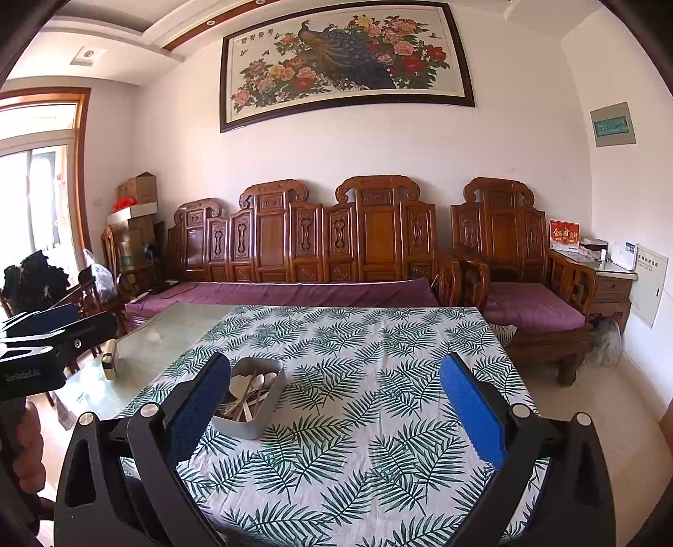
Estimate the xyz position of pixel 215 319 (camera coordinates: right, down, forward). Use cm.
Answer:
(-47.3, 13.8, 94.0)

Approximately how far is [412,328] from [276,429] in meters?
0.514

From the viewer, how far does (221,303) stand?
4.567ft

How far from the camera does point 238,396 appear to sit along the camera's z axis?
50.9 centimetres

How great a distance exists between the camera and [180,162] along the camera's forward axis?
1734mm

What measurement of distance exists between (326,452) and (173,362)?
551 millimetres

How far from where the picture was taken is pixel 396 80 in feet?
4.099

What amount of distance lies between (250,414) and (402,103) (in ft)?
5.749

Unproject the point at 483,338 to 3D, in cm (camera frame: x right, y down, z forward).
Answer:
(44.9, 16.3, 67.8)

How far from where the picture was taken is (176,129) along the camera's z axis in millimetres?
1647

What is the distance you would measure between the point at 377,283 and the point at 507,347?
0.824 metres

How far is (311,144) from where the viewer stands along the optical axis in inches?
59.97

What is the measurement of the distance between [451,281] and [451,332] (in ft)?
1.007

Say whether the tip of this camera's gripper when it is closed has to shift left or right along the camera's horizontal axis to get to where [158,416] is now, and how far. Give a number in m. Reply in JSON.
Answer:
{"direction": "left", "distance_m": 0.060}

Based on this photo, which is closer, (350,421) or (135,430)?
(135,430)

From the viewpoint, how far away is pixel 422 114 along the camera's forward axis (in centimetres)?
130.9

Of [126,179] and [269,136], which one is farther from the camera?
[126,179]

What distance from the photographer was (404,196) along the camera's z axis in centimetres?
147.4

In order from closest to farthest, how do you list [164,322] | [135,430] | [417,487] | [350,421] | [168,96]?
[135,430] → [417,487] → [350,421] → [164,322] → [168,96]

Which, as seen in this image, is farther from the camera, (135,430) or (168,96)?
(168,96)

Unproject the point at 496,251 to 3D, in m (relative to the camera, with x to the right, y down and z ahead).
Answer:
(0.992, -0.201, 1.366)

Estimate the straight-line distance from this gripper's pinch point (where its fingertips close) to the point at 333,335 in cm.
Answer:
67.3

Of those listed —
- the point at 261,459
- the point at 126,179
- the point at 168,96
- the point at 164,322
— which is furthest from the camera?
the point at 126,179

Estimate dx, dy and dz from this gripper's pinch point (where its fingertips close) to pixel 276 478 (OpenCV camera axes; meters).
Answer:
(-0.099, 0.287, 0.205)

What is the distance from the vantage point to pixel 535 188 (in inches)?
49.49

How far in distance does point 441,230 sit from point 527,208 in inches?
24.80

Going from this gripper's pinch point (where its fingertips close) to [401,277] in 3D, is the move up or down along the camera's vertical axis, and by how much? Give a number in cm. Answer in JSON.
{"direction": "up", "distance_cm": 7.8}
